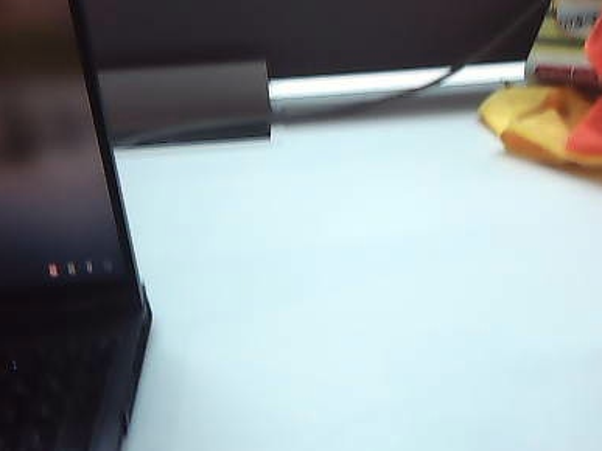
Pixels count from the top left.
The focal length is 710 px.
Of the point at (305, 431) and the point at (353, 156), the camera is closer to the point at (305, 431).
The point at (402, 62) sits 0.788 m from the camera.
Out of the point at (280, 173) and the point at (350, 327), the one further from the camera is the point at (280, 173).
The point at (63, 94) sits 0.370 m from the camera.
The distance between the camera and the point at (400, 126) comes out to 0.696 m.
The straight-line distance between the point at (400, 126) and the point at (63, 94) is 0.393 m.
